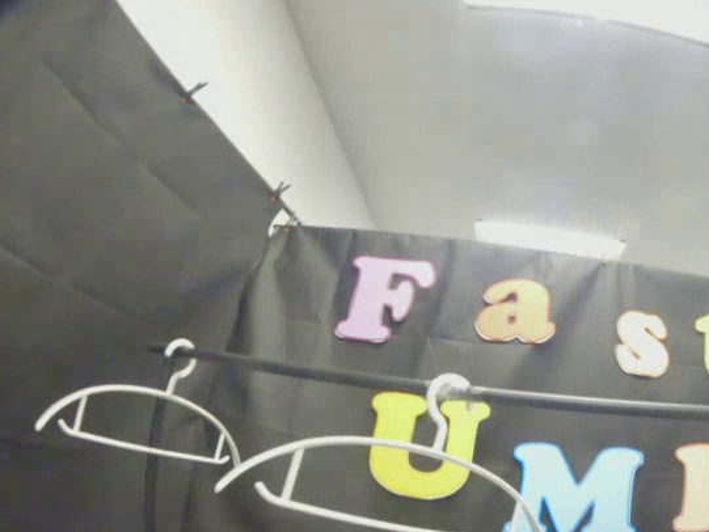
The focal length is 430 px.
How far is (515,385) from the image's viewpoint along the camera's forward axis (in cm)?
106.1

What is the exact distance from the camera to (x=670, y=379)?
36.24 inches

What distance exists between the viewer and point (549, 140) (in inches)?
84.51

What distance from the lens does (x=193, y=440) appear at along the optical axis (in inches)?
44.60

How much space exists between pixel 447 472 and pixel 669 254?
8.767 feet

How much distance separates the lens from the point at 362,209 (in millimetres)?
3307

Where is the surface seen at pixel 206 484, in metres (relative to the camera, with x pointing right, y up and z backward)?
(-0.475, -0.663, -1.010)

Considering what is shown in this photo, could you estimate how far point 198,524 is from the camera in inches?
36.68

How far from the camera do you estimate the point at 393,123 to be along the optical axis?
246.2 cm

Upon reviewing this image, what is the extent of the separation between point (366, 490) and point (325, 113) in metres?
2.236

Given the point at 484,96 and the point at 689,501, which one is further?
the point at 484,96

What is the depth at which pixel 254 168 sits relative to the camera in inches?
63.92

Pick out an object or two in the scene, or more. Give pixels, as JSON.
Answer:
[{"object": "black rail", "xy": [628, 405]}]

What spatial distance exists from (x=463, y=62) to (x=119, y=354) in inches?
79.37

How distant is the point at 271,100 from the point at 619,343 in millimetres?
1780

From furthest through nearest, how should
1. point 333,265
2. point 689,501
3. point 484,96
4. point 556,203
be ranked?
point 556,203, point 484,96, point 333,265, point 689,501

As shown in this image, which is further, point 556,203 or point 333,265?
point 556,203

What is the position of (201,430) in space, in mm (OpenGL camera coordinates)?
(-507, -535, -1155)
